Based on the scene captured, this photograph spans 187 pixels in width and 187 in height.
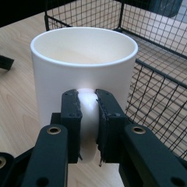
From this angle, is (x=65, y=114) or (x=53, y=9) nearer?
(x=65, y=114)

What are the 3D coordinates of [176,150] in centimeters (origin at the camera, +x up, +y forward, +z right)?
(-7.2, 23.0, 10.4)

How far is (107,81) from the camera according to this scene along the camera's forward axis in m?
0.098

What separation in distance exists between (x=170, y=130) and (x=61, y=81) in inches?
7.92

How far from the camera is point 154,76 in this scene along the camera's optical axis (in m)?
0.324

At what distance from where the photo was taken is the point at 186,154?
214mm

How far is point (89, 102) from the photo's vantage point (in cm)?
8.6

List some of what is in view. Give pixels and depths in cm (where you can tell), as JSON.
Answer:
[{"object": "black wire mesh basket", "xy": [180, 58]}, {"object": "white ceramic mug", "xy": [84, 73], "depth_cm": 9.2}]

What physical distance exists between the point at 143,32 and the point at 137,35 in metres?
0.035

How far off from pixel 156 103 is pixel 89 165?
0.143m

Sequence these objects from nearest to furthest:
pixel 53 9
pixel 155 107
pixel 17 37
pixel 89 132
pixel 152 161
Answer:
pixel 152 161
pixel 89 132
pixel 155 107
pixel 17 37
pixel 53 9

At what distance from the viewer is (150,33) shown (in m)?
0.439

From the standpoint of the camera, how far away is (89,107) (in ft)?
0.277

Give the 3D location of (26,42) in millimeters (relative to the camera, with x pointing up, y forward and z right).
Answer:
(127, 402, -167)

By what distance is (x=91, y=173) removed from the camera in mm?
205

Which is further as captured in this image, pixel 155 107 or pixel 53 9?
pixel 53 9

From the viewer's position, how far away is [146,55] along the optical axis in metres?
0.373

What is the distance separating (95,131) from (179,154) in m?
0.184
